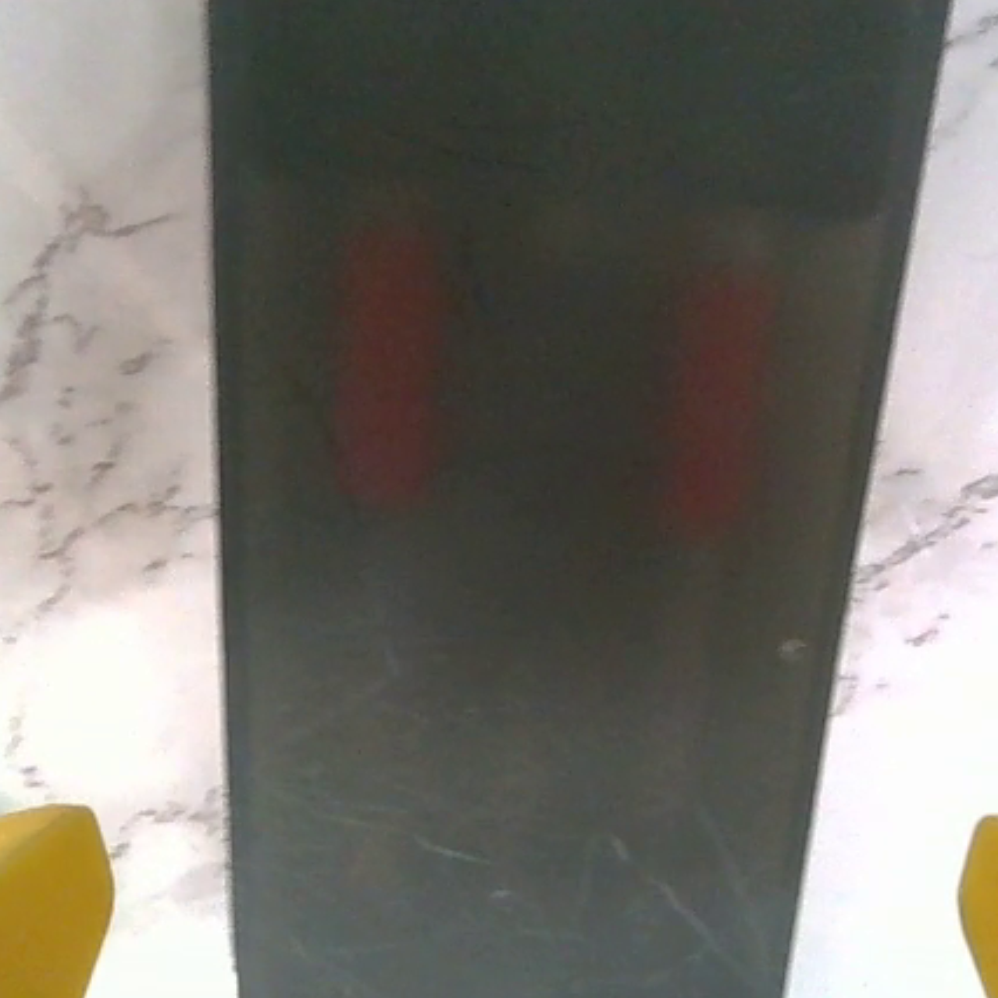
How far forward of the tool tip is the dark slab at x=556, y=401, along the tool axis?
4.0 cm.
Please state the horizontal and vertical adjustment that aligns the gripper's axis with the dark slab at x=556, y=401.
0.2 cm to the right, 3.4 cm up.
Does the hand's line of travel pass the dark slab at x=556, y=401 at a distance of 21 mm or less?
No.
